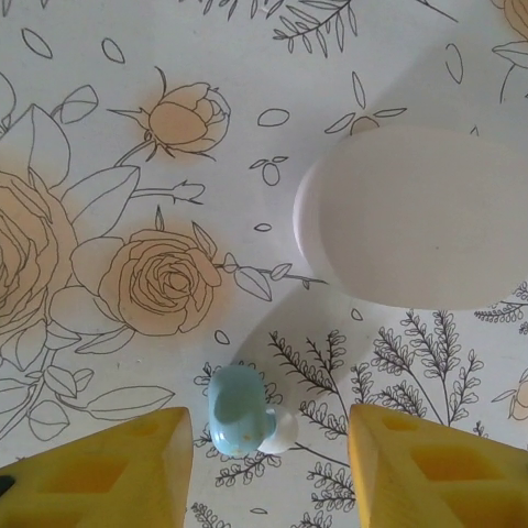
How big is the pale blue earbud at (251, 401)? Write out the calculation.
Real size ~ 1.9 cm
Edges: (249, 367), (255, 450)
Apparent size = sqrt((255 - 249)**2 + (450 - 367)**2) = 83 px
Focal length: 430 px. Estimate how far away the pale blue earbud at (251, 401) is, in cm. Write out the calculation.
Distance from the camera = focal length * real size / apparent size = 430 * 1.9 / 83 = 9.8 cm
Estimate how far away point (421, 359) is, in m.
0.13
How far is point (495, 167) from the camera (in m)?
0.10
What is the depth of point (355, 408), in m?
0.09
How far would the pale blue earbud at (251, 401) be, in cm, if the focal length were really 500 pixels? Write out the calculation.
Distance from the camera = focal length * real size / apparent size = 500 * 1.9 / 83 = 11.4 cm
